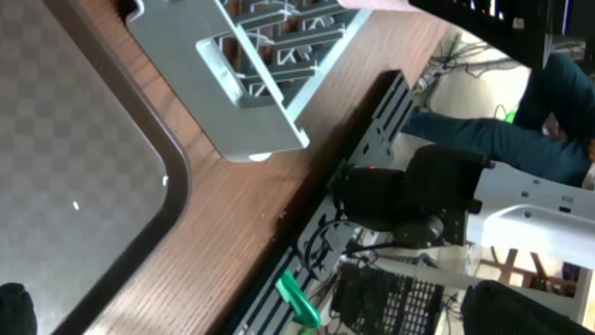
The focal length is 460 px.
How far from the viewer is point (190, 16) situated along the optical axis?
11.92 inches

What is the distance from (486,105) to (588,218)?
2.46m

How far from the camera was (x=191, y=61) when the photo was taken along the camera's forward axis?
0.34 meters

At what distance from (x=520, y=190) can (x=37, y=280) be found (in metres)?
0.39

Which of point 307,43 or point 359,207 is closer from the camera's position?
point 307,43

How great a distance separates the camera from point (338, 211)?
1.701ft

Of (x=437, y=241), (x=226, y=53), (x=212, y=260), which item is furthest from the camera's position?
(x=437, y=241)

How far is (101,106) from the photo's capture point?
0.33 meters

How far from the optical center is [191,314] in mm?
405

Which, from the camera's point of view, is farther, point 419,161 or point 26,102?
point 419,161

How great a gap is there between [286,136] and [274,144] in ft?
0.06

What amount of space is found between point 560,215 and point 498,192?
0.157 ft

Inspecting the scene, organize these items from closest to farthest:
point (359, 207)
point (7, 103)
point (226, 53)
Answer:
point (7, 103) < point (226, 53) < point (359, 207)

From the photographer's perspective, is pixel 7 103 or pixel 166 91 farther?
pixel 166 91

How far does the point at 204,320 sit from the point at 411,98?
41.3 cm

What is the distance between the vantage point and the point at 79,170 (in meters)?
0.32

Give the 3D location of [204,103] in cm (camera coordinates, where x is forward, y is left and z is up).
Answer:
(37.1, 7.8, 5.3)

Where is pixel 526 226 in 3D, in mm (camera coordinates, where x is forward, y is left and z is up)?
(407, -189, -49)

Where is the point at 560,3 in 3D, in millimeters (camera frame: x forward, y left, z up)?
(212, -115, 73)

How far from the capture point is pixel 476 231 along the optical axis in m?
0.43

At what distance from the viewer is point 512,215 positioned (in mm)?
410

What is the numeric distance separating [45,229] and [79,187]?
0.04 meters

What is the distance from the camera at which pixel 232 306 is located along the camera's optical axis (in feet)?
1.45
